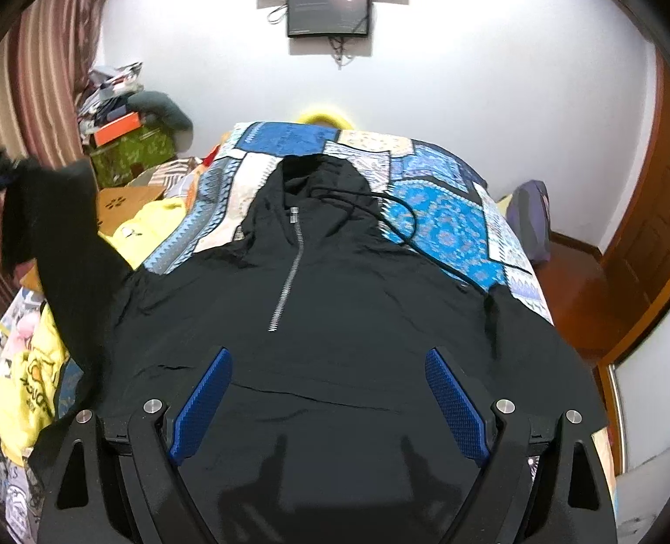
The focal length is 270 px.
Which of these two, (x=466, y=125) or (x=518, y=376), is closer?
(x=518, y=376)

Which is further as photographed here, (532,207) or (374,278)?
(532,207)

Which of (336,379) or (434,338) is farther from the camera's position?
(434,338)

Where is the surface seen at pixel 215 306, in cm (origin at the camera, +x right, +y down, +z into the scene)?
(-14.0, 4.0, 29.4)

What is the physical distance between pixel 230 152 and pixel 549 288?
1.542 m

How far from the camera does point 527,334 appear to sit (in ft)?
0.907

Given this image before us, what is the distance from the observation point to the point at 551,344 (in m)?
0.290

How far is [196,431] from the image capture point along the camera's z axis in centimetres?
6.8

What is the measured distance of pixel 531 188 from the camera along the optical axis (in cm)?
112.1

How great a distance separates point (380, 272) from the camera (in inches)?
12.99

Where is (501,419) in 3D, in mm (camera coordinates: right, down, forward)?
(52, 44, 62)

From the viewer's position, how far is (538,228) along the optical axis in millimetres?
1097

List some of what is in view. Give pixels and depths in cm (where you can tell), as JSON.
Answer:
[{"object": "striped curtain", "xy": [32, 69]}, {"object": "wall-mounted screen", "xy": [328, 12]}, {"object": "yellow garment", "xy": [24, 379]}, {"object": "brown board", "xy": [124, 200], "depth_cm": 66.3}, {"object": "bed", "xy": [448, 226], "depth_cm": 47.4}, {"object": "black hoodie", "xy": [334, 305], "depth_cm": 29.2}]

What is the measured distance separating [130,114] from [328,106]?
1.076 meters

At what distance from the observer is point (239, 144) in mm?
564

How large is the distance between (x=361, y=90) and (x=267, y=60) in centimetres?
52.4

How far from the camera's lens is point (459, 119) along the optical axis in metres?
1.112

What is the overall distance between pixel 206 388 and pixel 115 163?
169.6 centimetres
